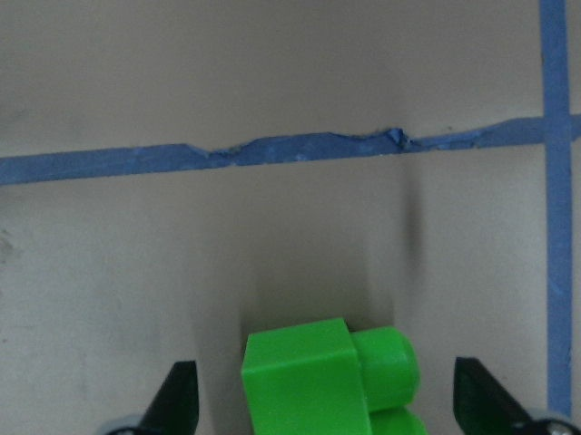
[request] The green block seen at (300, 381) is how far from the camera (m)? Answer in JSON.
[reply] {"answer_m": 0.135}
